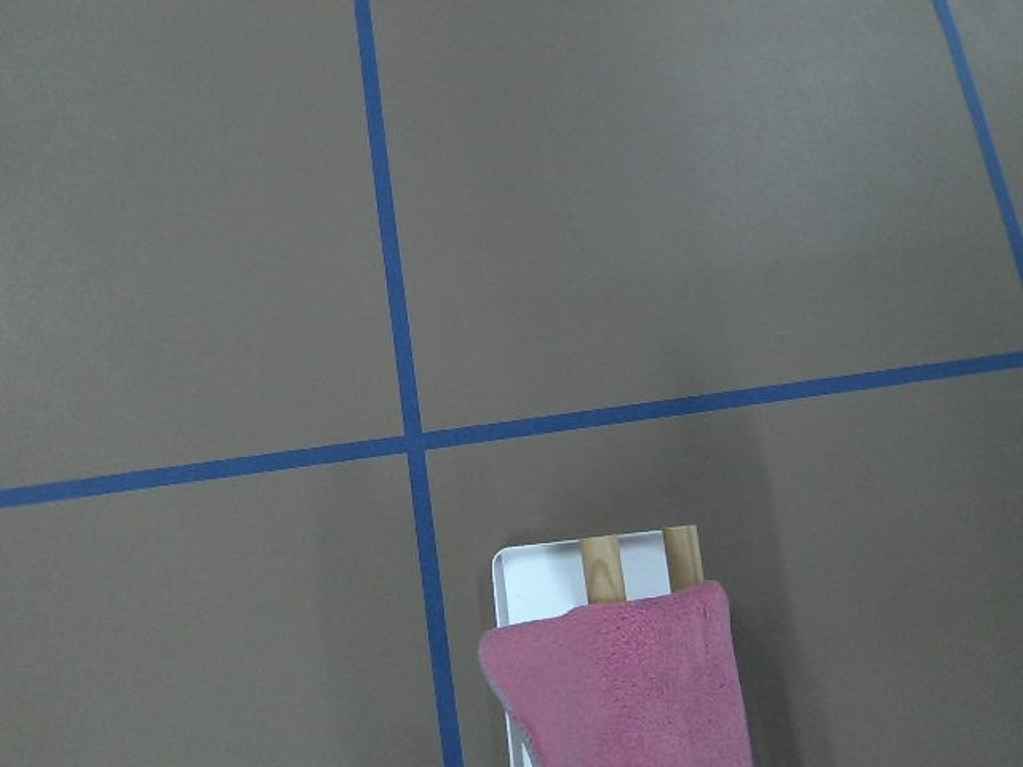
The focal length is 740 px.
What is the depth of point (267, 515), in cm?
41.1
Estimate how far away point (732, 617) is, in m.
0.42
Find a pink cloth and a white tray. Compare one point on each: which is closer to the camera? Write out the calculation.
Pink cloth: pixel (630, 683), depth ≈ 26.9 cm
White tray: pixel (537, 579), depth ≈ 41.3 cm
Compare the depths: 26.9 < 41.3
Closer to the camera: pink cloth
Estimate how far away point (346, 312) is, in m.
0.44
